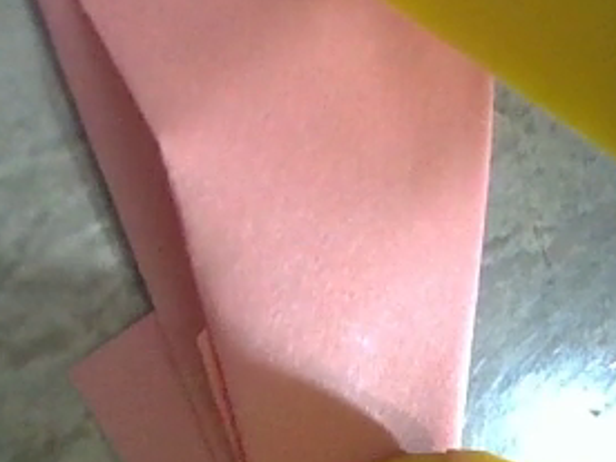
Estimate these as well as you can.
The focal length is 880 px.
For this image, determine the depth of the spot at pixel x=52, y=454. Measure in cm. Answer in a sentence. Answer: The range from the camera to the spot at pixel x=52, y=454 is 6.9 centimetres.
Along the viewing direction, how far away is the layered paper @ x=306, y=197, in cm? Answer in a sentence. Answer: The layered paper @ x=306, y=197 has a depth from the camera of 7.6 centimetres.
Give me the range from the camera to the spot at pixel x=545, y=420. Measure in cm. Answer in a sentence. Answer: In camera coordinates, the spot at pixel x=545, y=420 has a depth of 11.5 centimetres.
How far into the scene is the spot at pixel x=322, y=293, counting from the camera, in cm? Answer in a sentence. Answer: The depth of the spot at pixel x=322, y=293 is 8.0 centimetres.
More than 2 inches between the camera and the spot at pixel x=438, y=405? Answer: yes
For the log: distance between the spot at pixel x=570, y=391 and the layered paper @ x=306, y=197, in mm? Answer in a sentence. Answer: Taking depth into account, the spot at pixel x=570, y=391 and the layered paper @ x=306, y=197 are 60 millimetres apart.
